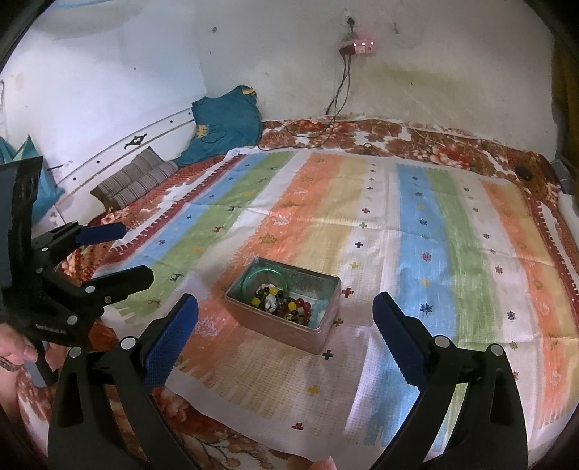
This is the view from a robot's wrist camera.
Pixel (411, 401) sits 19.5 cm from the camera.
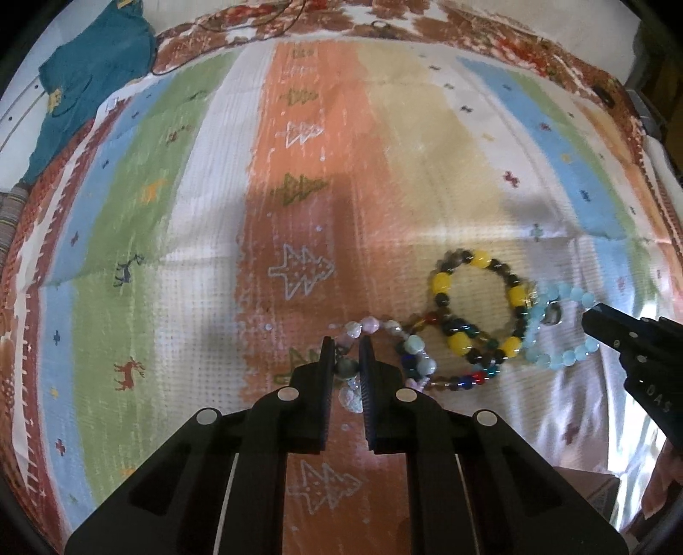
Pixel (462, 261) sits 16.8 cm from the camera.
